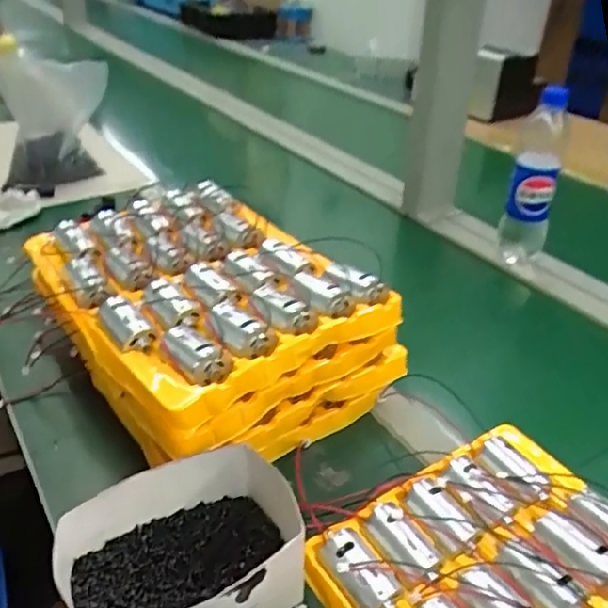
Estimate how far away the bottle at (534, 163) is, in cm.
81.8
